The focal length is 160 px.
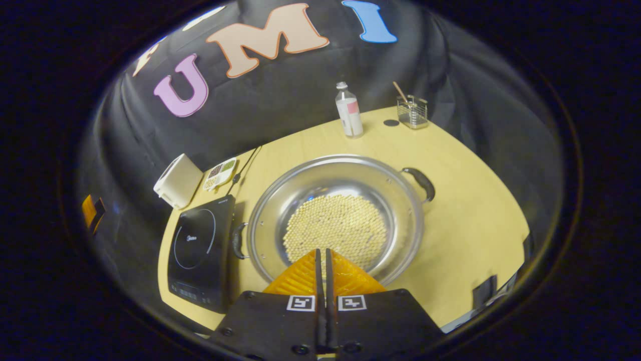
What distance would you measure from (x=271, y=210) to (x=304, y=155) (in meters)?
0.24

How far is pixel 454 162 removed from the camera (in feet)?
0.94

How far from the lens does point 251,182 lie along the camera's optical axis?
0.47 m

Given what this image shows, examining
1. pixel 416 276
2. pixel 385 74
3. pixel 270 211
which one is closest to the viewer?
pixel 416 276

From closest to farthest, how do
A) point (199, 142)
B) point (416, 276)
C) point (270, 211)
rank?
point (416, 276) < point (270, 211) < point (199, 142)

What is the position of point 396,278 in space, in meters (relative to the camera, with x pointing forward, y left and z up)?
(0.153, -0.095, -0.133)

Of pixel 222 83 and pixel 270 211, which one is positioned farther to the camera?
pixel 222 83

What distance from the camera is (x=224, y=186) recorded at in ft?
1.62

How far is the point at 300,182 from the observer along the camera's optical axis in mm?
318

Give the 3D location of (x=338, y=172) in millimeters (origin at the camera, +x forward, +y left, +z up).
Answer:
(304, -33, 26)

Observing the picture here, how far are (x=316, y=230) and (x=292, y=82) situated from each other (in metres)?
0.52

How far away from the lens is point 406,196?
0.688 feet

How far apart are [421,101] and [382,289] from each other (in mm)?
538

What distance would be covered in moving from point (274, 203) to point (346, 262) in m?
0.22

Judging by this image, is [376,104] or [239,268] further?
[376,104]

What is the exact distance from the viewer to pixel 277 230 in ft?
0.97

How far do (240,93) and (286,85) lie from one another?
0.555ft

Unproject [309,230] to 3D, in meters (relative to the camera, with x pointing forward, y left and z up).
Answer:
(0.294, 0.022, -0.100)

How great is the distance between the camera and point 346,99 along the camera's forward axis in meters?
0.37

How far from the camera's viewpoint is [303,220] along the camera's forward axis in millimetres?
316

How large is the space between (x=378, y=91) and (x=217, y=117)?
25.05 inches

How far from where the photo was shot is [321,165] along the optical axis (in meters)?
0.30

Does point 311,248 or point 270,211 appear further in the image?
point 270,211
